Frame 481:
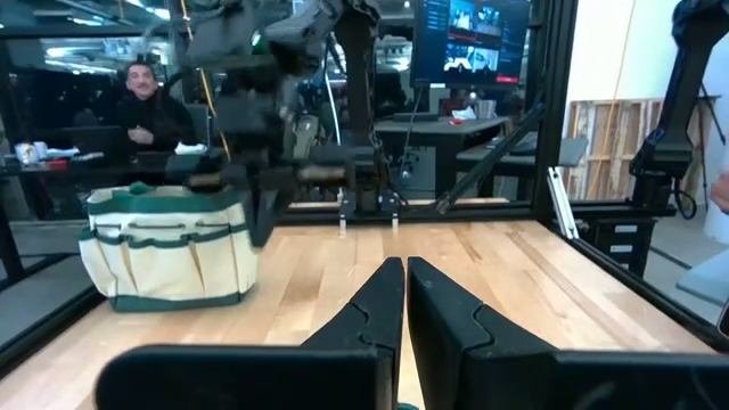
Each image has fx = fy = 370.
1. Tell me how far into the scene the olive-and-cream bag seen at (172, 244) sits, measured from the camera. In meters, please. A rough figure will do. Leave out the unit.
0.4
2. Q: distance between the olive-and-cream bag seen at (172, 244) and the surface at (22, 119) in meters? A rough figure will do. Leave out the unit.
3.8
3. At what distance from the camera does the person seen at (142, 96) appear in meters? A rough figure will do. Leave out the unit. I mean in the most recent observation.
2.2
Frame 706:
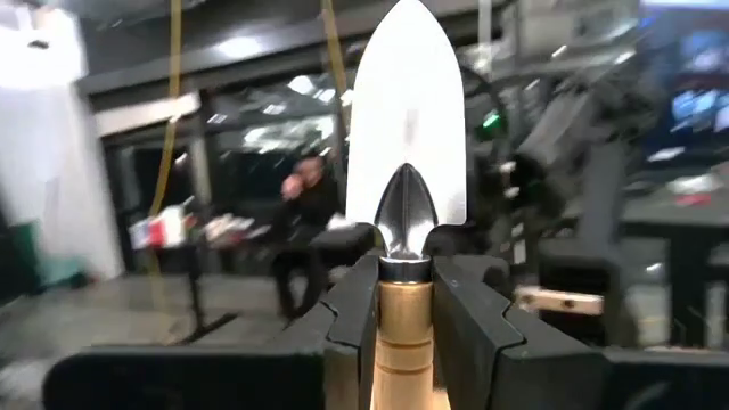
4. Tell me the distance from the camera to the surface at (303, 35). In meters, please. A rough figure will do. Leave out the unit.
3.2
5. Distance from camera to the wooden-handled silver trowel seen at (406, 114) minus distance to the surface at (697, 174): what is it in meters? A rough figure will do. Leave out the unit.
-0.9
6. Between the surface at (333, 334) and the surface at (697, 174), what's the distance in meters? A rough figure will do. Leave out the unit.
1.4
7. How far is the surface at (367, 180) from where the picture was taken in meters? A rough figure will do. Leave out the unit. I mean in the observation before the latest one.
0.7
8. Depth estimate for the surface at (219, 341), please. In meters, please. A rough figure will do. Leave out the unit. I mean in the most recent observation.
2.6
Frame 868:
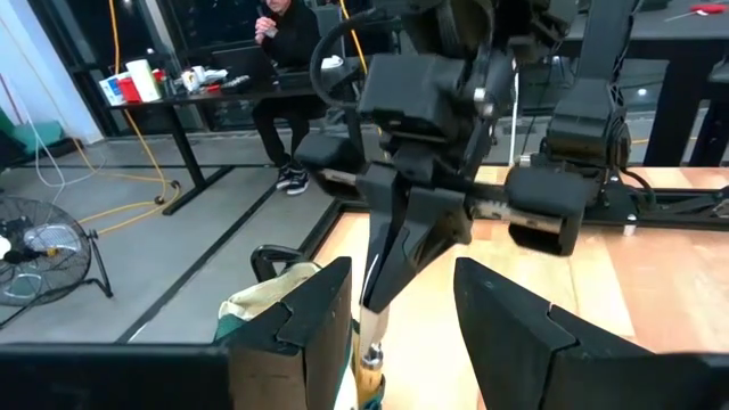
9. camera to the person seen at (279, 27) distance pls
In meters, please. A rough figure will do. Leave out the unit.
2.1
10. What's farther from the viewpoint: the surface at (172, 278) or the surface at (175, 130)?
surface at (175, 130)
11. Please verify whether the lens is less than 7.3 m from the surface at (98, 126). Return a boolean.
True
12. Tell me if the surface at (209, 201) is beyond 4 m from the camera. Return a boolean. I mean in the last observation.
False
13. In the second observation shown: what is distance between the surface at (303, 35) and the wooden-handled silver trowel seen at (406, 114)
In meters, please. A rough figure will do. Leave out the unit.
3.5
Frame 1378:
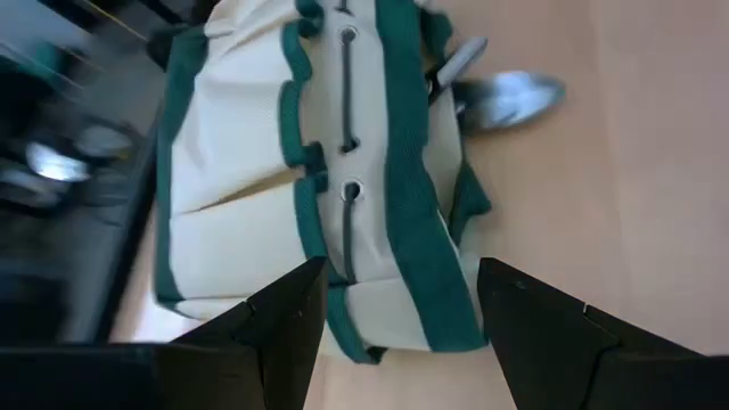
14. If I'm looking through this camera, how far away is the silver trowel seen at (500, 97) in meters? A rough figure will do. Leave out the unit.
0.2
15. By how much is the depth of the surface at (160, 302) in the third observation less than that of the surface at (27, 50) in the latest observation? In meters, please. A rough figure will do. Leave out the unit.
1.4
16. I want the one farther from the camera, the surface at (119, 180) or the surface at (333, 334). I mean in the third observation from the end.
surface at (119, 180)
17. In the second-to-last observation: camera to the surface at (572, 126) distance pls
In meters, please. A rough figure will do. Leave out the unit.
0.5
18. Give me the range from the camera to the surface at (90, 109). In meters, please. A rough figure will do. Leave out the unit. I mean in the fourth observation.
3.4
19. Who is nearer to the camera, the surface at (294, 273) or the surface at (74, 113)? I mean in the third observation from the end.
surface at (294, 273)
